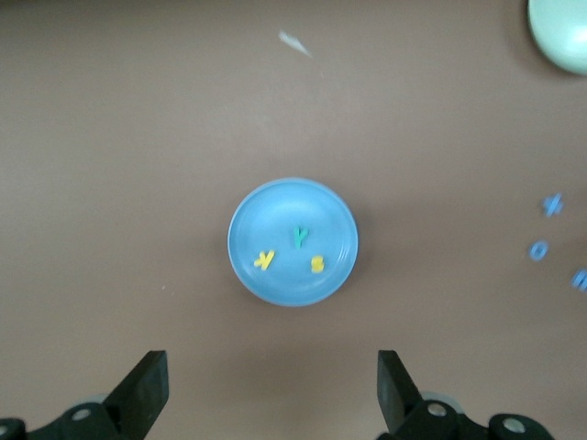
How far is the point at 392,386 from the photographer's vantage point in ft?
0.410

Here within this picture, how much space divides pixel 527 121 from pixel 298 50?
1.192 feet

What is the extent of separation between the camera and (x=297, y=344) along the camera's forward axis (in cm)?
59.7

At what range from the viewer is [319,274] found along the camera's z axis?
1.854 feet

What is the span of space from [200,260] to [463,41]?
520 mm

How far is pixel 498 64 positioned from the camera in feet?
1.715

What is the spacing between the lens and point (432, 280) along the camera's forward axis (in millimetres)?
578

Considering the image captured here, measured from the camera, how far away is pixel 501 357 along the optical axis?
0.601 meters

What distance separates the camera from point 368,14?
0.512 meters

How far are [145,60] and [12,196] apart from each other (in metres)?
0.301

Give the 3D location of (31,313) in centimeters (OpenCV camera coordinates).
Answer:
(-44.2, 15.0, 58.9)

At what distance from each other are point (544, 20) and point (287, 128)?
15.59 inches

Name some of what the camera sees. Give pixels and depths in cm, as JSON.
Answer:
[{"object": "round blue plate", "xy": [275, 214], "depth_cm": 55.4}]

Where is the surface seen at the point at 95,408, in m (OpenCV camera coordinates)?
(-0.061, 0.056, 0.107)

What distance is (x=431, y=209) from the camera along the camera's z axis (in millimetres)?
559

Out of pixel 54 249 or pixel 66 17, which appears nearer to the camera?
pixel 66 17
